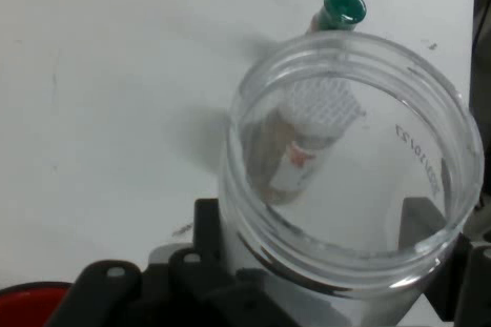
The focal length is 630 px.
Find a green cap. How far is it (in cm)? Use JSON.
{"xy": [344, 9], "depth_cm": 52.6}
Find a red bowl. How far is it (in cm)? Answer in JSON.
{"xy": [15, 312], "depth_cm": 40.4}
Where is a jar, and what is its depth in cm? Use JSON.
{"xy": [305, 254], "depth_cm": 14.6}
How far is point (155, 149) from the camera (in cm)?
54.0
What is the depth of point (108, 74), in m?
0.567
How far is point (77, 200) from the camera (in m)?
0.502
